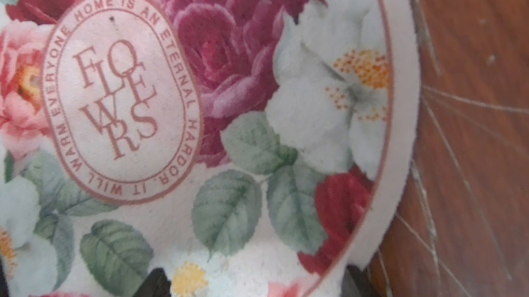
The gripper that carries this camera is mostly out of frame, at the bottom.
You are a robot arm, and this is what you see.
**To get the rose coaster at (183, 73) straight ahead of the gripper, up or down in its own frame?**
Up.

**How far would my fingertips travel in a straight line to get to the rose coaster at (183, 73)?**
66 mm.

